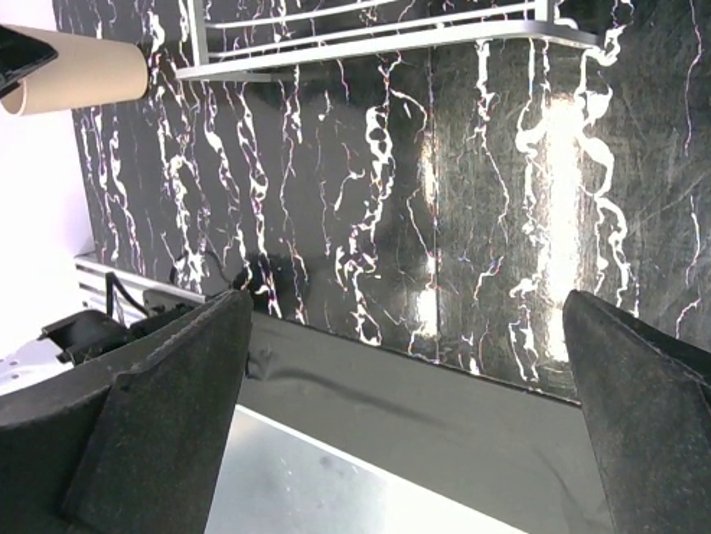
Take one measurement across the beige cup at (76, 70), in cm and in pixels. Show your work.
Actual size ≈ 7.2 cm
Endpoints: (73, 109), (80, 37)
Size in the image = sqrt((80 - 73)^2 + (109 - 37)^2) = 72 px
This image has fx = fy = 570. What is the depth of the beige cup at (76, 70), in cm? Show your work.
Depth = focal length * actual size / size in the image = 570 * 7.2 / 72 = 57.0 cm
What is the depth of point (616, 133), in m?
0.333
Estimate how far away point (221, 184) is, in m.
0.581
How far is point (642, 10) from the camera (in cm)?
31.1
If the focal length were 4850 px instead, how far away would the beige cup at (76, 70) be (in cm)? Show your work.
Depth = focal length * actual size / size in the image = 4850 * 7.2 / 72 = 485.0 cm
